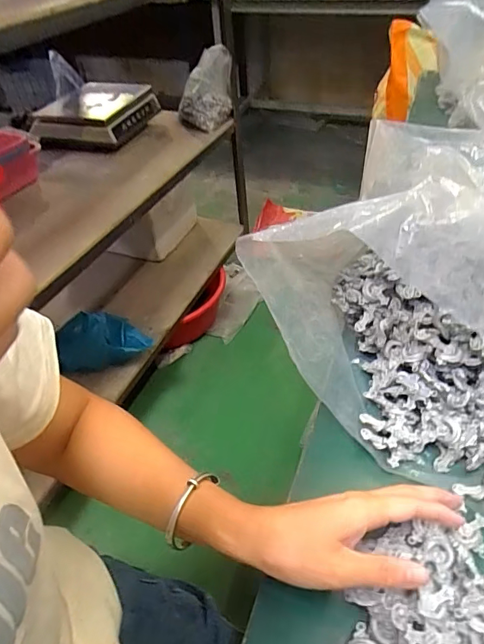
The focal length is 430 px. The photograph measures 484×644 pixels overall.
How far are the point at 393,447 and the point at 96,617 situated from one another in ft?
0.918

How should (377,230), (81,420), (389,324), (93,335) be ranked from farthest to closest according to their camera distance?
(93,335)
(389,324)
(81,420)
(377,230)

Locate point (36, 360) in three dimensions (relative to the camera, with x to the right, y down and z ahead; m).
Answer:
(-0.156, 0.030, 0.334)

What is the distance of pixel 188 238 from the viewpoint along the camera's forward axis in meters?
1.604

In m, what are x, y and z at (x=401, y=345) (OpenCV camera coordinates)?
(0.154, 0.022, 0.413)

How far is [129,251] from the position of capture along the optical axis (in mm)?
1567

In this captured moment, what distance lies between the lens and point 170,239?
1451 mm

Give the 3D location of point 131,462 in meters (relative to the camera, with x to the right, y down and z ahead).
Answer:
(-0.088, 0.112, 0.345)

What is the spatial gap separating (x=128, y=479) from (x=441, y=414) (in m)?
0.264

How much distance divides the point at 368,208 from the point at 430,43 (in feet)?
3.766

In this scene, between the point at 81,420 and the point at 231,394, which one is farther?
the point at 231,394

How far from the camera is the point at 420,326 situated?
40.3 cm

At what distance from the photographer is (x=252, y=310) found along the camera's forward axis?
1540 mm

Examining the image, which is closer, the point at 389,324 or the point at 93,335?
the point at 389,324

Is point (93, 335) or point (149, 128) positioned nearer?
point (93, 335)

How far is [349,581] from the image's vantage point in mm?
254

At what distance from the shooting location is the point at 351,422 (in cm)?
37.6

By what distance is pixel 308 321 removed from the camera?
0.418 m

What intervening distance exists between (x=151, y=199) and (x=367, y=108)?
179.4 centimetres

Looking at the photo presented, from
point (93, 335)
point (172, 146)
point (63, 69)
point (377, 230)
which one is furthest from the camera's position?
point (63, 69)

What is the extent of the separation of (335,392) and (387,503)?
122 millimetres

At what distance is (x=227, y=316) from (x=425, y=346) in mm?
1167

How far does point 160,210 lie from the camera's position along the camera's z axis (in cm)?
137.4
